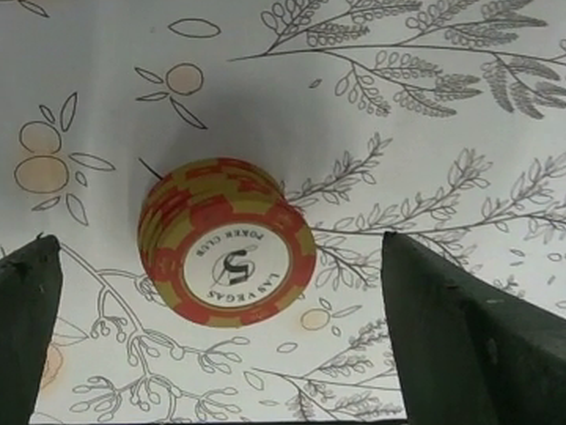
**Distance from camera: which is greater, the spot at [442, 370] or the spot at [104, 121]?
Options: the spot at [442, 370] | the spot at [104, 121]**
the spot at [104, 121]

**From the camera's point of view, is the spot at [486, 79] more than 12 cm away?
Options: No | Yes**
Yes

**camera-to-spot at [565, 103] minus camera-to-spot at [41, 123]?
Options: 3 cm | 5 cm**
3 cm

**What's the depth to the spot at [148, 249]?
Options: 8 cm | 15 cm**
15 cm

